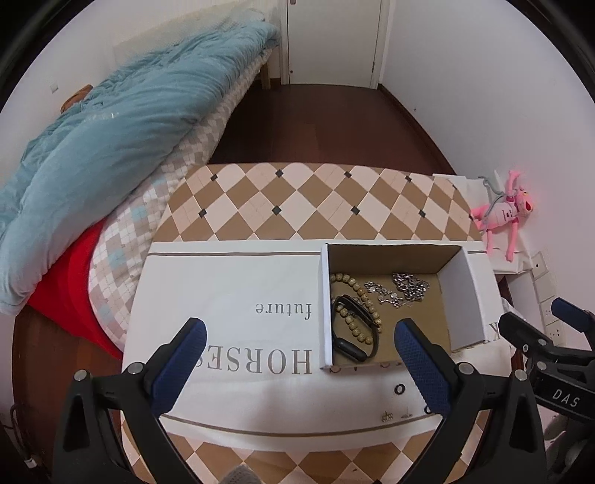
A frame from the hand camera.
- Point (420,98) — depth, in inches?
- Roughly 44.4in.
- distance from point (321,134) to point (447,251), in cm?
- 121.2cm or so.
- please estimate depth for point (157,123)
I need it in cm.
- Somewhere near 31.2cm.
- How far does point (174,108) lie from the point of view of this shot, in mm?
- The camera is 338mm from point (174,108).
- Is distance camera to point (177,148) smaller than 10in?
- No
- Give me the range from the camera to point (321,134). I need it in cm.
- 122.5cm from the camera.
